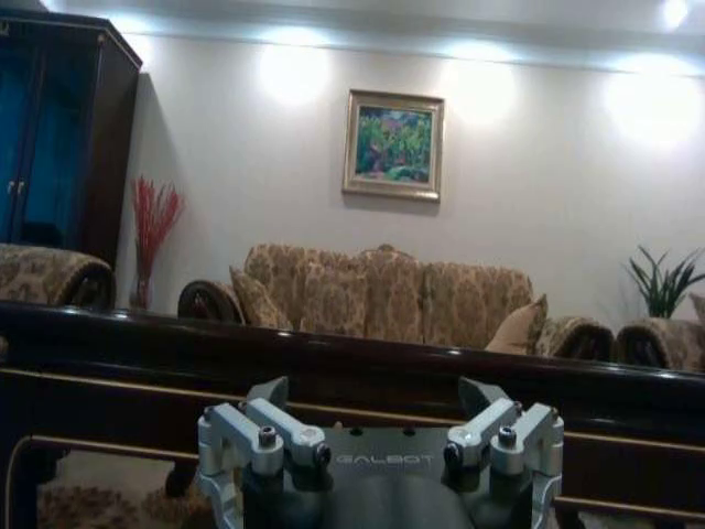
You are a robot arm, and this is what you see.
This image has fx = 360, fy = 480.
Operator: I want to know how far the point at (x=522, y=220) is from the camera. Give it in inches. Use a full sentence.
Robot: From the lens, the point at (x=522, y=220) is about 112.3 in away.
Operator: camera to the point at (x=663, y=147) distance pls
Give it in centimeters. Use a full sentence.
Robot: The point at (x=663, y=147) sits 289.8 cm from the camera.
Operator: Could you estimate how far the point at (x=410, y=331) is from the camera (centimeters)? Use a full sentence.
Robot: The point at (x=410, y=331) lies at roughly 240.9 cm from the camera.
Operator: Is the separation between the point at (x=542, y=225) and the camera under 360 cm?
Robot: yes
